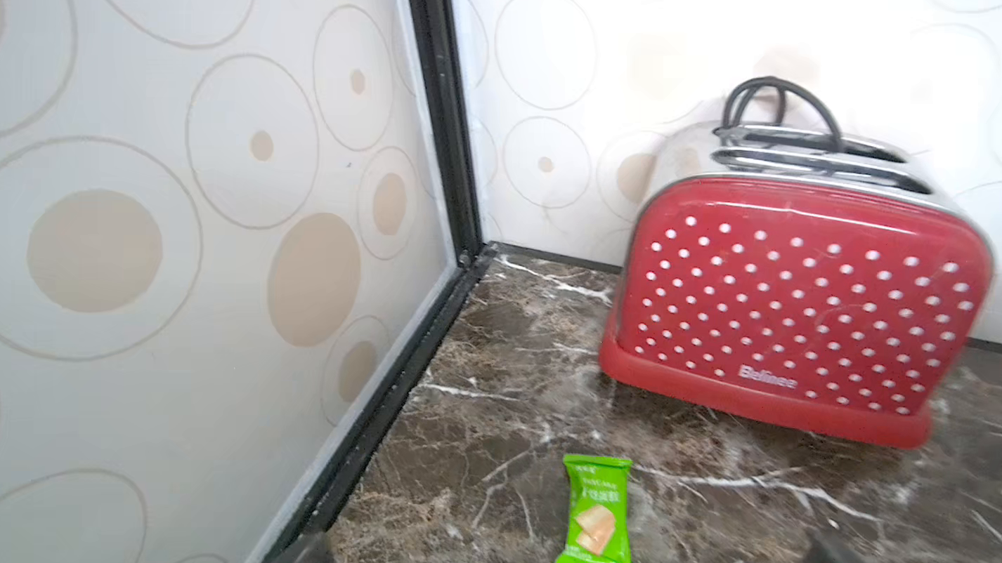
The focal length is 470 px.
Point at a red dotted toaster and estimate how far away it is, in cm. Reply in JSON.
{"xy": [805, 277], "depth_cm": 33.0}
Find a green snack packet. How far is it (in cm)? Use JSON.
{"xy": [594, 558], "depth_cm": 32.5}
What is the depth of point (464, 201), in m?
0.566
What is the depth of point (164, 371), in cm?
27.7
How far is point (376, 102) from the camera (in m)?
0.421
